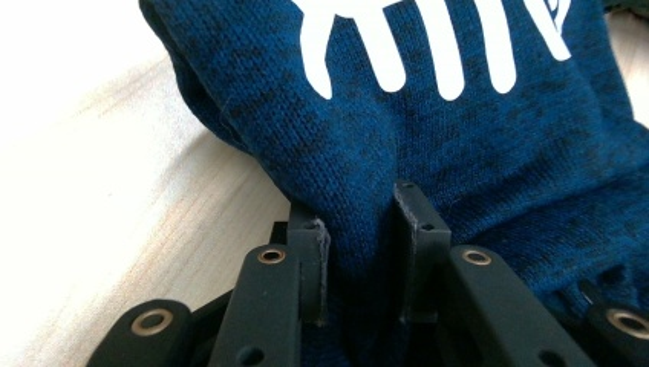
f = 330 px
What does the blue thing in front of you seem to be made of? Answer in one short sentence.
It seems to be made of knitted fabric.
Which sits in front relative to the camera, the surface at x=115, y=113 or the surface at x=317, y=234? Tell me briefly.
That's the surface at x=317, y=234.
the depth at the spot at pixel x=475, y=130? Roughly is fine. Tell me briefly.
Roughly 0.11 metres.
From where this photo was taken, how far away is the surface at x=207, y=233? Roughly is fine. Tell me briefly.
Approximately 0.11 metres.
Let me check the distance from the spot at pixel x=475, y=130 to the surface at x=54, y=83. Roughly is fine. Tell me briefly.
roughly 0.14 metres
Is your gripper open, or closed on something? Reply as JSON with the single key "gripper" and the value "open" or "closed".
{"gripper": "closed"}
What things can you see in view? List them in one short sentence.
I can see a dark blue knit item with a white print, my black gripper fingers, and a pale wood-grain surface.
